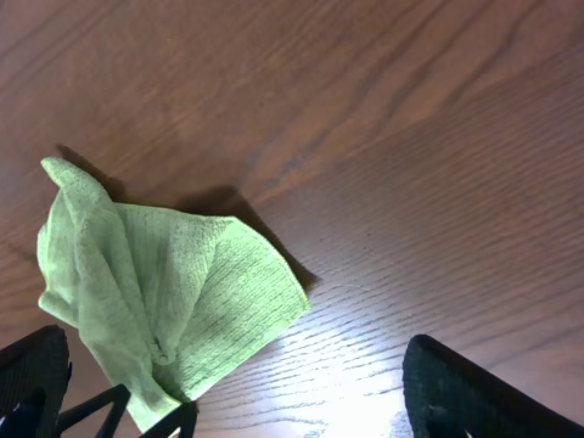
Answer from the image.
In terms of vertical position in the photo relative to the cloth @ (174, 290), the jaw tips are further down.
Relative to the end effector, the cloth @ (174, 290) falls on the left.
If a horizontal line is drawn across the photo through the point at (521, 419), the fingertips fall above it.
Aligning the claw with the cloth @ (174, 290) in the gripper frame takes 0.048 m left and 0.109 m down.
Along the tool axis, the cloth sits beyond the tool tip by 0.186 m.
